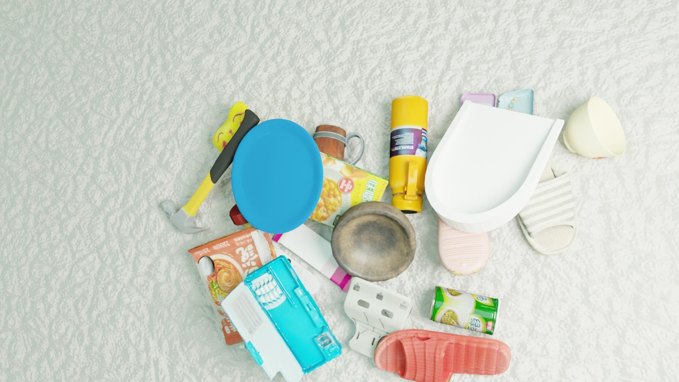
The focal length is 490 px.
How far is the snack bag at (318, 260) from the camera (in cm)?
101.8
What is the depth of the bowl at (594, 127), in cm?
91.4
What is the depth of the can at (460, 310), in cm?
90.5
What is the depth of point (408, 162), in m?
0.942
